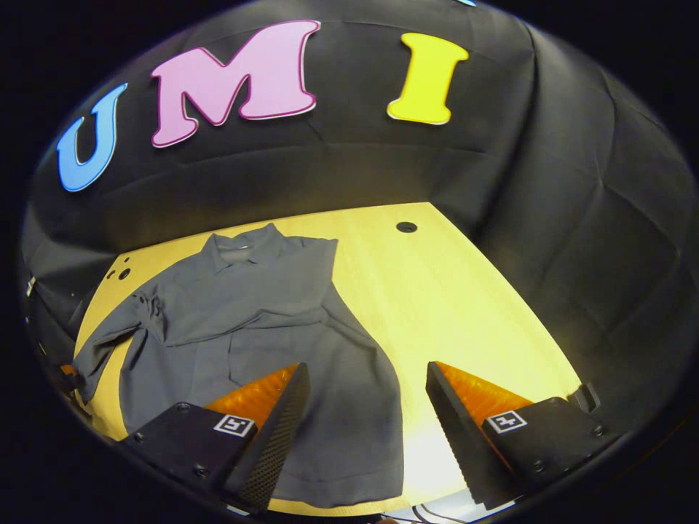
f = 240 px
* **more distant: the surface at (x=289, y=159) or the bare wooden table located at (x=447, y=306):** surface at (x=289, y=159)
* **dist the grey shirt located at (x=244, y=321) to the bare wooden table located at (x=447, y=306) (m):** 0.358
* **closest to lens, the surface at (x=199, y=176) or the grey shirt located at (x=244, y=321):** grey shirt located at (x=244, y=321)
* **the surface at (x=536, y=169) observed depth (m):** 0.449
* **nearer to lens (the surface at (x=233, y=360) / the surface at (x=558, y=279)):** surface at (x=233, y=360)
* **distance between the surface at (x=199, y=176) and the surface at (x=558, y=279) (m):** 0.993
